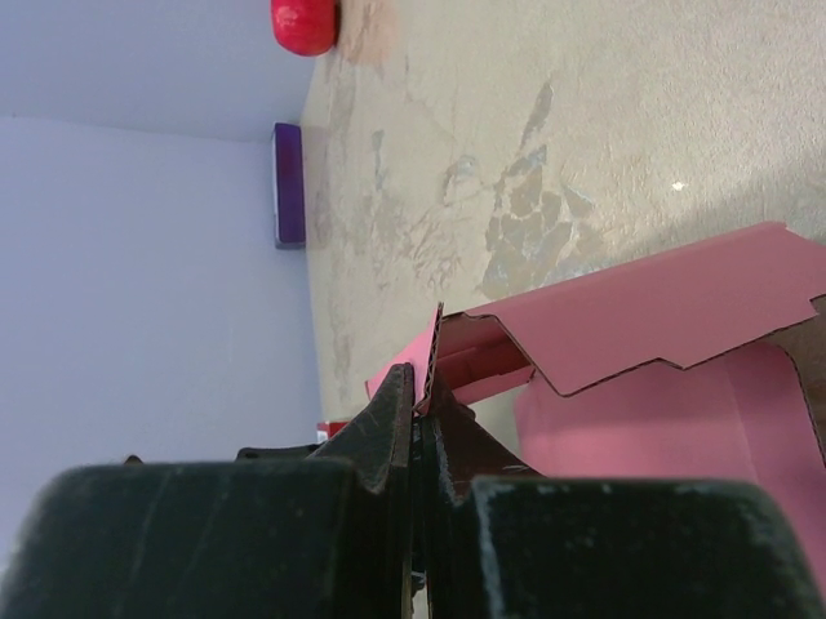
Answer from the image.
### How much distance separates the camera from the paper box at <669, 383>?
17.6 cm.

### Sideways move to line up with the paper box at <669, 383>, please.
Close to 8.7 cm to the right.

